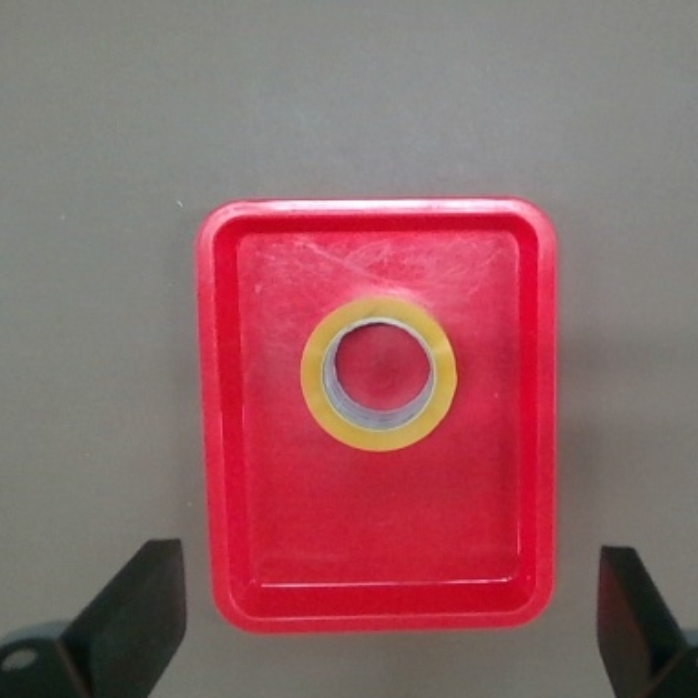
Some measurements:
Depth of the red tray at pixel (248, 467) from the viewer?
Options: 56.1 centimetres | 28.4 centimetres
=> 56.1 centimetres
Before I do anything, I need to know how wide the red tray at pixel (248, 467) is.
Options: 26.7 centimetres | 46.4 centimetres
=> 26.7 centimetres
